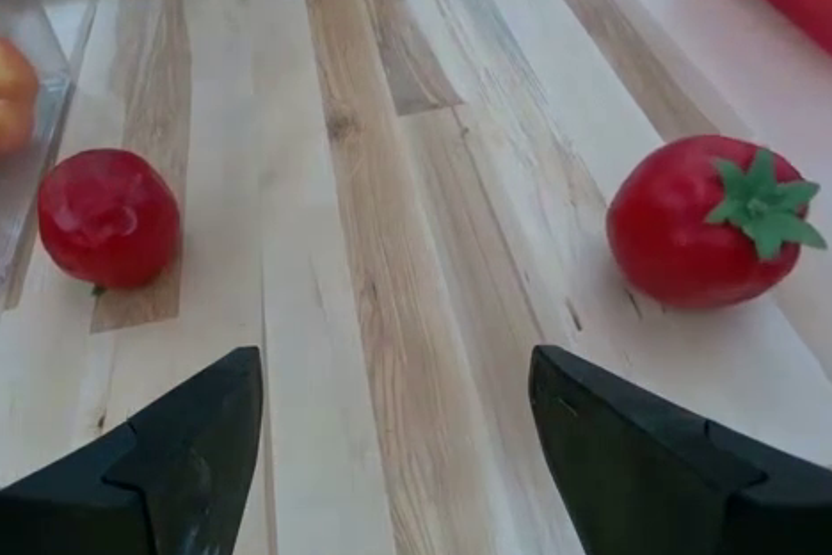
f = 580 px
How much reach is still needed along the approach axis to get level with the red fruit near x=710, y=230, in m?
0.107 m

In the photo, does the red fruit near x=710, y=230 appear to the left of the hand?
no

